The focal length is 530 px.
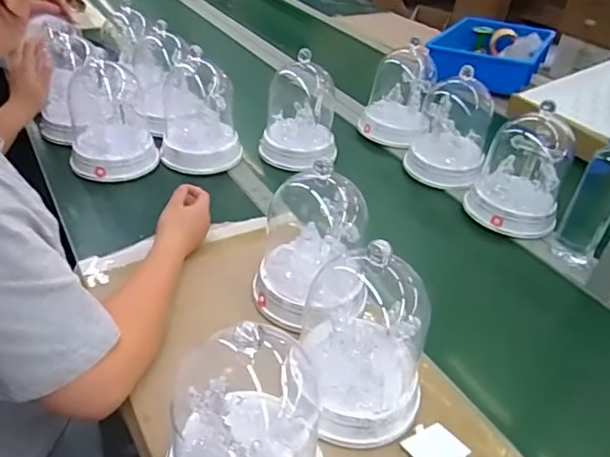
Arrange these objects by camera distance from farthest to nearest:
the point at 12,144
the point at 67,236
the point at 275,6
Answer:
1. the point at 275,6
2. the point at 12,144
3. the point at 67,236

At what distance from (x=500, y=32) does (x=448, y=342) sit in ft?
3.433

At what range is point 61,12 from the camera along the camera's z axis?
1.061 m

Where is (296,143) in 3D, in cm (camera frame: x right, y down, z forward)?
(-1.7, -16.5, 101.8)

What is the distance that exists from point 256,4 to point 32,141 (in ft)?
5.495

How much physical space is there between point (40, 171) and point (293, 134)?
1.537 ft

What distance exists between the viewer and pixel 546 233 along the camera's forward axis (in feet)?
2.934

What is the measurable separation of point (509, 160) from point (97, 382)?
2.463ft

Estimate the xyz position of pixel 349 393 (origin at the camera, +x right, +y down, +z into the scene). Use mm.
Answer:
(48, 176, 561)

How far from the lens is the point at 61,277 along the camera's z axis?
0.493m

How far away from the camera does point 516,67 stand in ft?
4.406

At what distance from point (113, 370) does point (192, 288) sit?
0.195 m

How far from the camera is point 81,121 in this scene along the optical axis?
0.931 meters

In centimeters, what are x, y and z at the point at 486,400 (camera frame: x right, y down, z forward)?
(36.3, 34.5, 105.9)

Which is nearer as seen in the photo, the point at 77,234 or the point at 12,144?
the point at 77,234

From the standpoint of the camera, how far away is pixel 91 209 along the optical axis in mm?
860

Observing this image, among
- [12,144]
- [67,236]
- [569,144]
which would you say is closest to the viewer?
[67,236]

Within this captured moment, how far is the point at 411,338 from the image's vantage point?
1.767 feet

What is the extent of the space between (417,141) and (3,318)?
2.633 feet

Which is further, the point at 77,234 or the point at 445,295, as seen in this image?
the point at 445,295

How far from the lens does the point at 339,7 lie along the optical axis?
7.039 ft

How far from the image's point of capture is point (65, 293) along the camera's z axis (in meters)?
0.496

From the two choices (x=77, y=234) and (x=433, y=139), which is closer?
(x=77, y=234)
